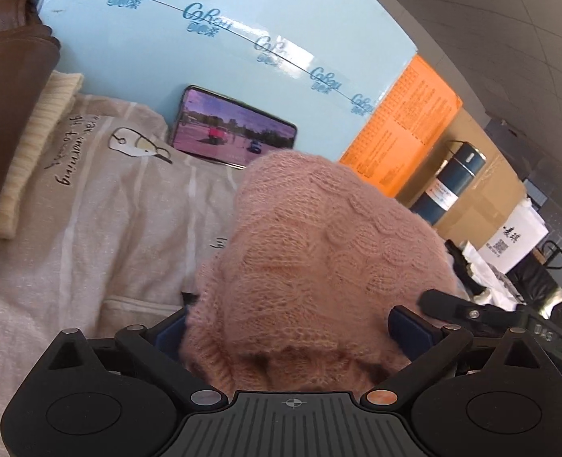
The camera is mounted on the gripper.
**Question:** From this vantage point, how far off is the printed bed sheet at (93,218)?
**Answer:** About 6.1 in.

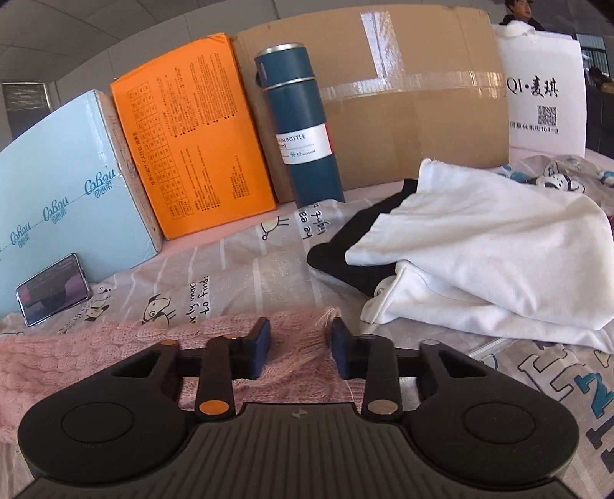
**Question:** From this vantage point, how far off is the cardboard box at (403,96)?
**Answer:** About 13.9 in.

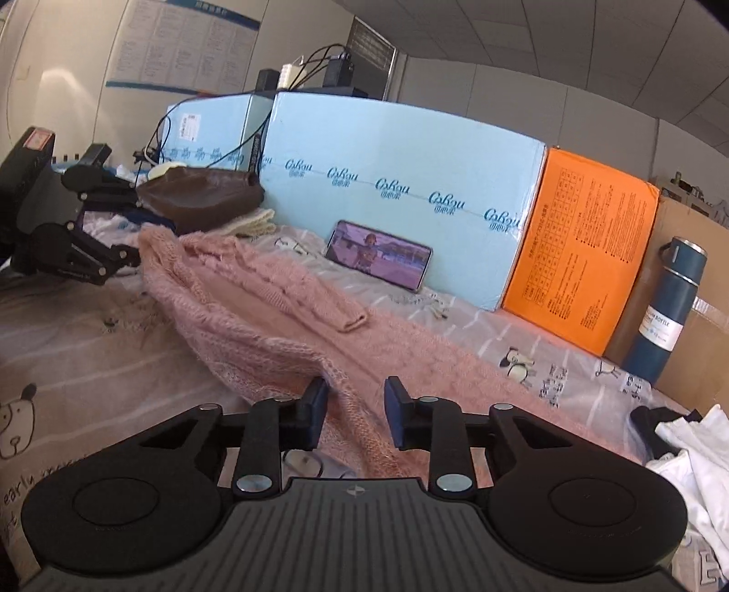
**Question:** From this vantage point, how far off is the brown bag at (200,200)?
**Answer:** About 19.8 in.

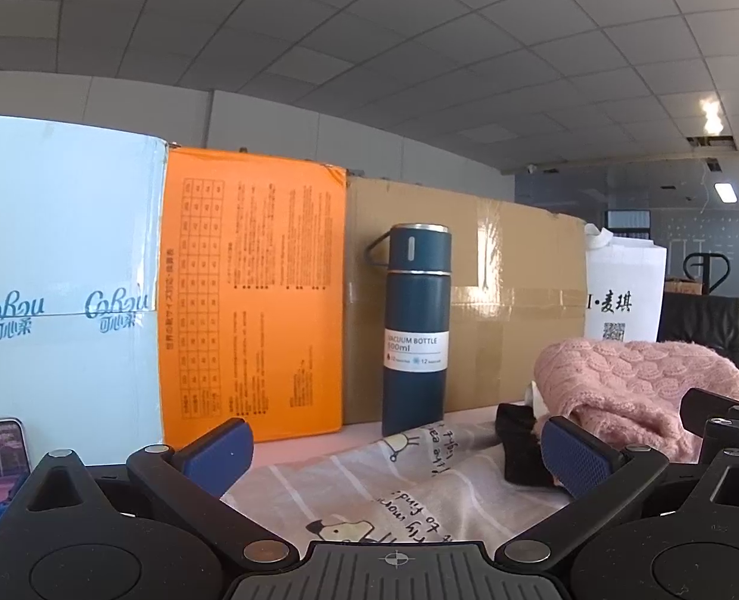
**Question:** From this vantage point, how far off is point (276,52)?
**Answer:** About 123.2 in.

